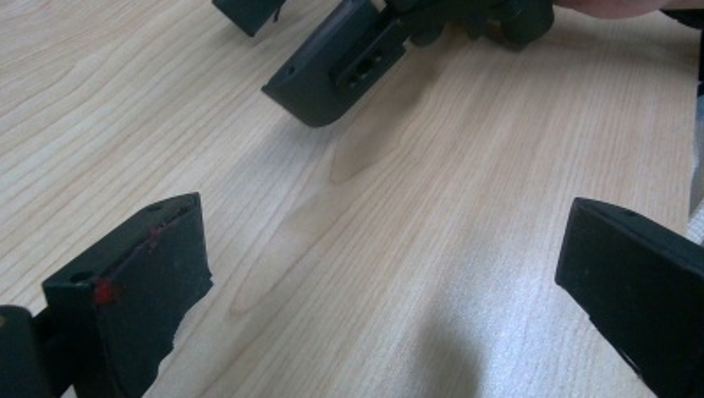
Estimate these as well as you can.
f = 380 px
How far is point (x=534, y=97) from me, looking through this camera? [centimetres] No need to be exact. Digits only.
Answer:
18
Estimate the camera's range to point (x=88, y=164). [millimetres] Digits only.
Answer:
140
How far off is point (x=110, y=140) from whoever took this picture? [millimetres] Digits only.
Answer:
147
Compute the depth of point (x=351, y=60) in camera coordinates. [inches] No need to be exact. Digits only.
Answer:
4
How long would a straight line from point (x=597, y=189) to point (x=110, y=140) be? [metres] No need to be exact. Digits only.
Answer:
0.20
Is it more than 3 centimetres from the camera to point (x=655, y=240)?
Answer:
yes
